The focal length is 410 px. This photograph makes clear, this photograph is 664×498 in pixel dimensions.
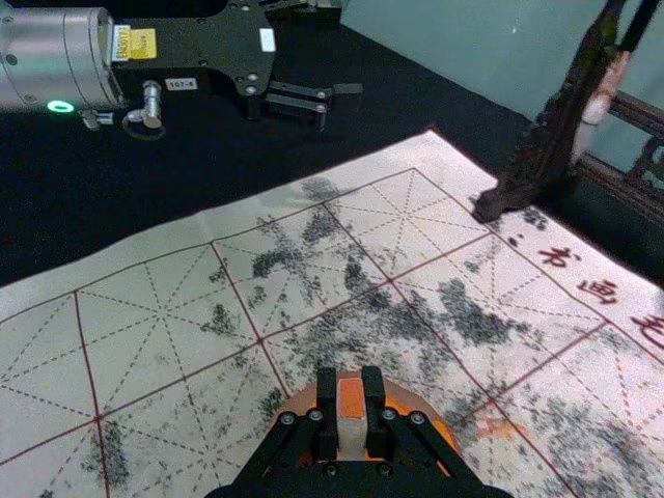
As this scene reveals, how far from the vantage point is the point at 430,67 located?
0.525 m

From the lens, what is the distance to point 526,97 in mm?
426

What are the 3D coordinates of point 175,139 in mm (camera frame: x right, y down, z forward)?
(-156, -112, 415)

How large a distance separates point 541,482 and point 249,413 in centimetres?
15.2

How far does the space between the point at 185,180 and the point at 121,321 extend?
0.493 feet

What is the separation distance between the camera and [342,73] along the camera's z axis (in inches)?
20.60

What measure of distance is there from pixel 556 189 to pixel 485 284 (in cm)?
11.8

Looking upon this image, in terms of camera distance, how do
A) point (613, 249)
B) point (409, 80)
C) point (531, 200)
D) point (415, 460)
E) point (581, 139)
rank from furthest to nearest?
point (409, 80) → point (531, 200) → point (613, 249) → point (581, 139) → point (415, 460)

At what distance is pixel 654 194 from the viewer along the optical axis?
0.248 meters

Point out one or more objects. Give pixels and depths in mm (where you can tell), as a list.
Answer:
- dish (436, 423)
- small block (352, 397): 143 mm

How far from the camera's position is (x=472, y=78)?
1.561ft

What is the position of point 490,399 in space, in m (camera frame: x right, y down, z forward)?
(0.090, 0.084, 0.227)

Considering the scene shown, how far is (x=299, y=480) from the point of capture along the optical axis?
96mm

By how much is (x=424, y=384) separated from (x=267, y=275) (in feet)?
0.426

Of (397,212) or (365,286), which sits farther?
(397,212)

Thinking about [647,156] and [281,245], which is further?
[281,245]

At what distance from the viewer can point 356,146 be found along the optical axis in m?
0.405

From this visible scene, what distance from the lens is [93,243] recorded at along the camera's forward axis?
0.316m
